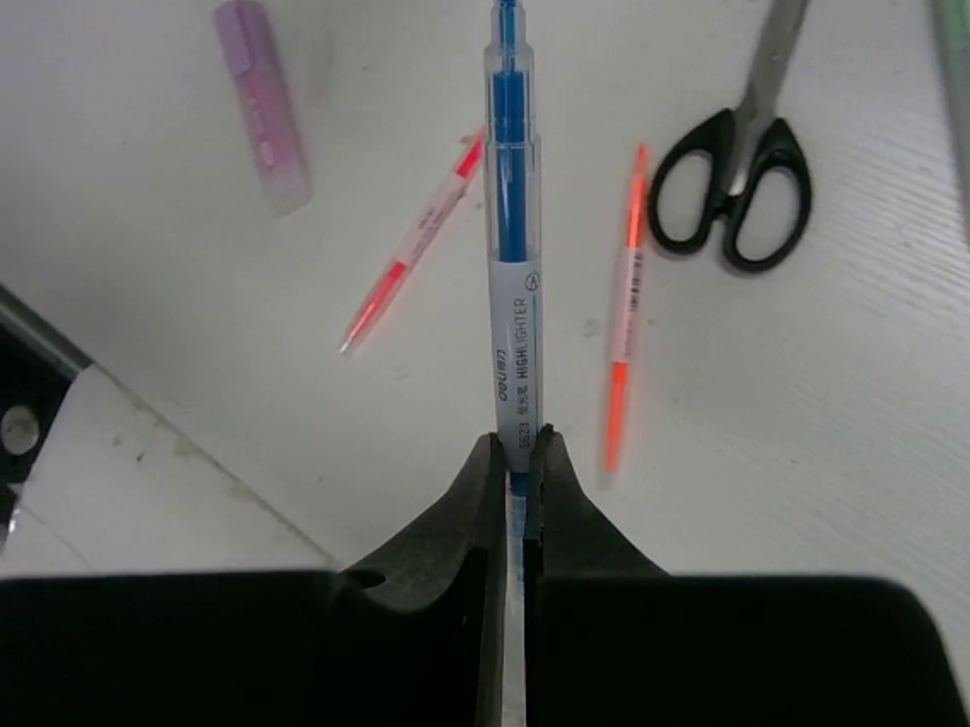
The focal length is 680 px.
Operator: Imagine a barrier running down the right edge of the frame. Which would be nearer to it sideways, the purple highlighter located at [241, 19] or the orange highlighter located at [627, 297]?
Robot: the orange highlighter
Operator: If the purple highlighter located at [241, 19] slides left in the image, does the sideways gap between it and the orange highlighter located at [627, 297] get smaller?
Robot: no
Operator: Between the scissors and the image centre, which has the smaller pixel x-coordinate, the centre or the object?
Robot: the centre
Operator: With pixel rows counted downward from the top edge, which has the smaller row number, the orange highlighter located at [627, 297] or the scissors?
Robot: the scissors
